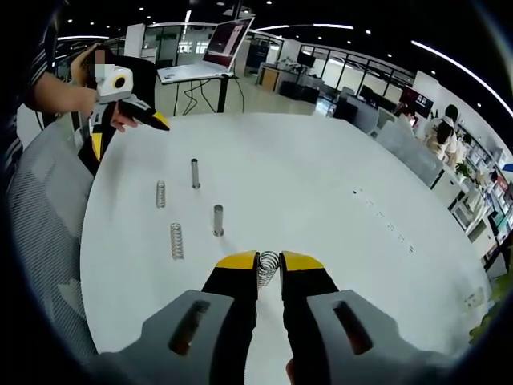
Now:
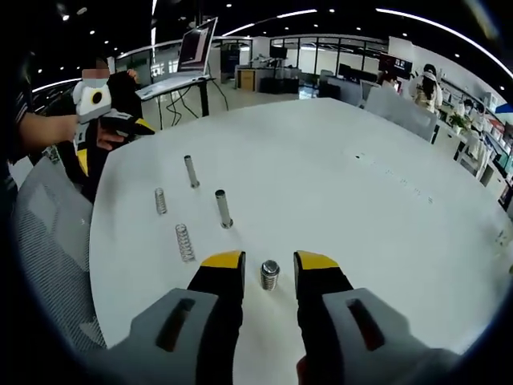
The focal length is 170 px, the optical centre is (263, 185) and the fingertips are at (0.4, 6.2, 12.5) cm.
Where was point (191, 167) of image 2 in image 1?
[195, 170]
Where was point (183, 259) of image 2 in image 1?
[173, 256]
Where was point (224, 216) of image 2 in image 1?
[216, 225]
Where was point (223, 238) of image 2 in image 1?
[213, 244]
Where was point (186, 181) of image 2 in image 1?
[188, 180]
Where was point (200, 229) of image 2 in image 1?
[194, 231]
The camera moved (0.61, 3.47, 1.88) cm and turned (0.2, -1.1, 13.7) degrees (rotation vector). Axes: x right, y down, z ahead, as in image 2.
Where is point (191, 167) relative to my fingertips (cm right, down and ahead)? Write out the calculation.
Match in image 1: (195, 170)
Lens distortion: too large to triangulate
Estimated depth ≈ 27.5 cm
Right of the camera ≈ -12.5 cm
Down from the camera ≈ -3.2 cm
Offset = (right, down, depth) − fingertips = (-12.5, -3.2, 27.5) − (0.4, 6.2, 12.5) = (-12.9, -9.4, 15.0) cm
Would the fingertips close on that exact spot? no
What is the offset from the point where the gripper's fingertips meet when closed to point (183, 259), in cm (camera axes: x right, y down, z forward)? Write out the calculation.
Match in image 1: (173, 256)
Lens distortion: too large to triangulate
Estimated depth ≈ 18.4 cm
Right of the camera ≈ -10.1 cm
Down from the camera ≈ 9.5 cm
Offset = (right, down, depth) − fingertips = (-10.1, 9.5, 18.4) − (0.4, 6.2, 12.5) = (-10.5, 3.3, 5.9) cm
Would the fingertips close on that exact spot? no
